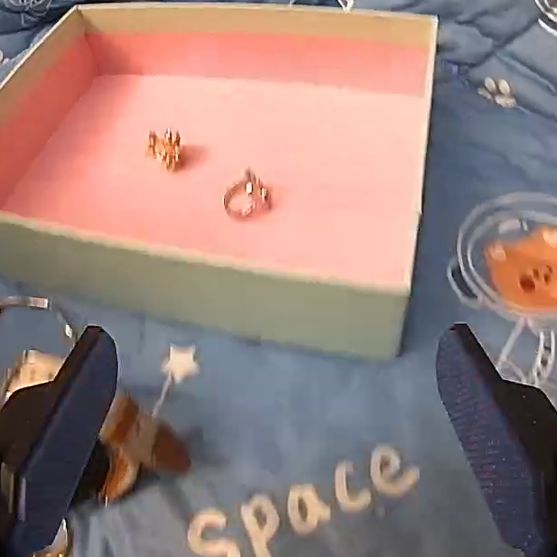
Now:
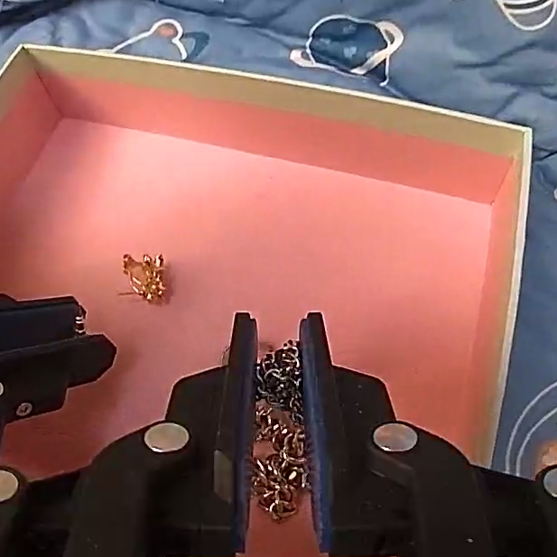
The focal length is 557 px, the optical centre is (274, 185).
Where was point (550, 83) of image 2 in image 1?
[460, 12]
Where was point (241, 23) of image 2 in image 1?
hidden
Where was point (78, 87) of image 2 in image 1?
[114, 41]
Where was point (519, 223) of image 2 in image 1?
[429, 60]
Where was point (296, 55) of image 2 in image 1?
hidden
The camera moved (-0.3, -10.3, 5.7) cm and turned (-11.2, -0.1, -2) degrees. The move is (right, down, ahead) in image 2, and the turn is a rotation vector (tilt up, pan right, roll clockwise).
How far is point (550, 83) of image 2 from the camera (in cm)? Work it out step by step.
Same point in image 1: (460, 12)
Lens distortion: too large to triangulate
Estimated depth ≈ 19.9 cm
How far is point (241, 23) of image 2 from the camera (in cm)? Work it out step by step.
Same point in image 1: hidden, so can't triangulate
Estimated depth ≈ 27.1 cm
